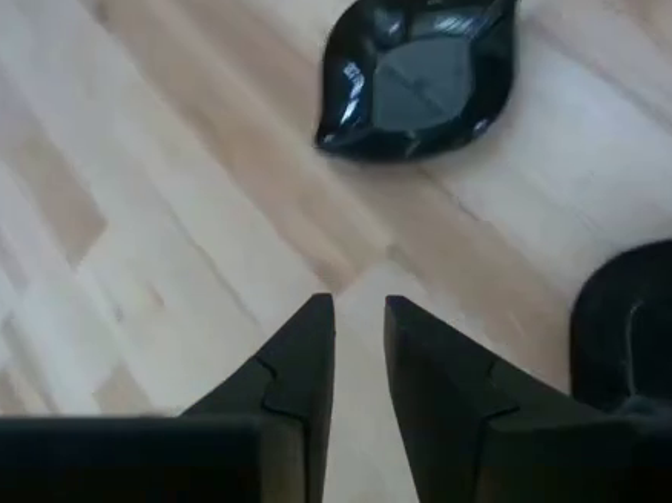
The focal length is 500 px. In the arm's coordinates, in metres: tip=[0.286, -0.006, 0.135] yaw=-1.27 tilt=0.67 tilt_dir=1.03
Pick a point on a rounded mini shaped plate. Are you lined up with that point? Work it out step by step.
Rounded mini shaped plate: pixel (419, 63)
Spot straight below the gripper: (477, 302)
Offset right in the picture ≈ -0.015 m
Offset up in the picture ≈ 0.106 m
Picture right, in the arm's axes = (cos(yaw), sin(yaw)) = (cos(-1.27), sin(-1.27)) = (0.296, -0.955)
Picture up, in the arm's axes = (-sin(yaw), cos(yaw)) = (0.955, 0.296)
Move = offset right × picture right + offset up × picture up = -0.015 × (0.296, -0.955) + 0.106 × (0.955, 0.296) = (0.097, 0.046) m
Target = tip + move = (0.286, -0.006) + (0.097, 0.046) = (0.383, 0.040) m
Length of the move = √(0.097² + 0.046²) = 0.107 m
Lined up (within 0.02 m)? 0.107 ≥ 0.02, so no
